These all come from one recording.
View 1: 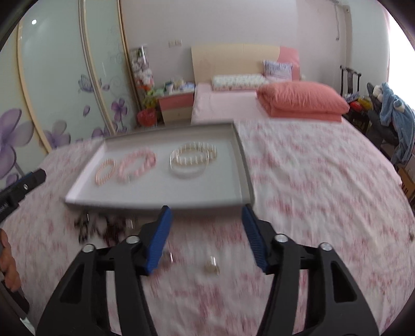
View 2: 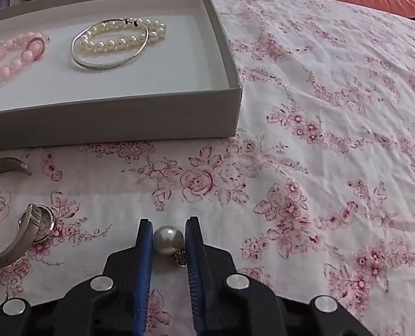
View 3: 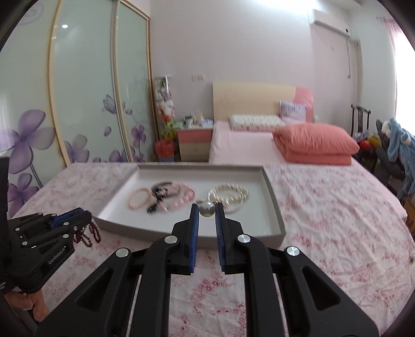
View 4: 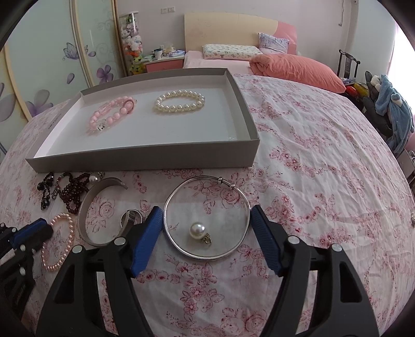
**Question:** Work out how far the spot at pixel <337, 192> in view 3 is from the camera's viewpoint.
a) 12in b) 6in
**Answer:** a

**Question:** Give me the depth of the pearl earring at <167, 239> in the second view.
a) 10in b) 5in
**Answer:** b

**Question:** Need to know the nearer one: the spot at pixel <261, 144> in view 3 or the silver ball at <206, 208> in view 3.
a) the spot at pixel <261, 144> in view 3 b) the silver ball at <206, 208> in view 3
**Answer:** b

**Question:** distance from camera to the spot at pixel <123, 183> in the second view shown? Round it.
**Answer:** 6in

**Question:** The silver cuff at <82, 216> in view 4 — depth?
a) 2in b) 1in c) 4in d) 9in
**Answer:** c

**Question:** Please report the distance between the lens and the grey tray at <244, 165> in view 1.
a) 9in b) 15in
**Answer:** a

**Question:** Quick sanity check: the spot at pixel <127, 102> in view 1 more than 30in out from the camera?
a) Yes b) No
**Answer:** a

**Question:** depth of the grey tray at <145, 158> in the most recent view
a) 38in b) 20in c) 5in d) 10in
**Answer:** c

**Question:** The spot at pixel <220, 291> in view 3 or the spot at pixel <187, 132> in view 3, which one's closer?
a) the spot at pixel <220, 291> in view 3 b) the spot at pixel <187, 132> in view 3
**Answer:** a

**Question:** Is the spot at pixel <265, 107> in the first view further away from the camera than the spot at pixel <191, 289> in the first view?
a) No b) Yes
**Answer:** b

